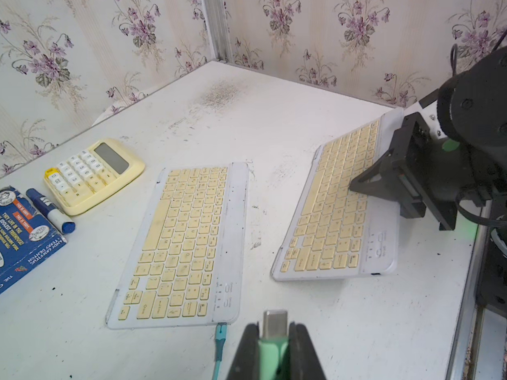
<question>the keyboard at (180, 285) broader than 0.063 meters
a. No b. Yes</question>
<answer>b. Yes</answer>
